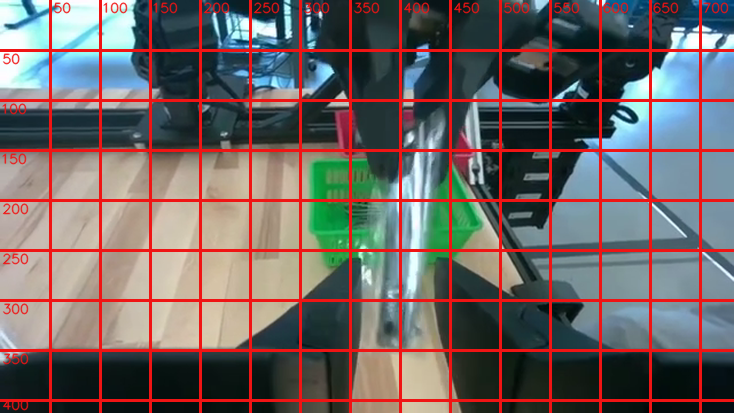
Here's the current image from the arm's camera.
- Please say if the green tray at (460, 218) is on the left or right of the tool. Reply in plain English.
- Looks like right.
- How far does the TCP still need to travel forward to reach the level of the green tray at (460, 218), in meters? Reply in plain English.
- Approximately 0.240 m.
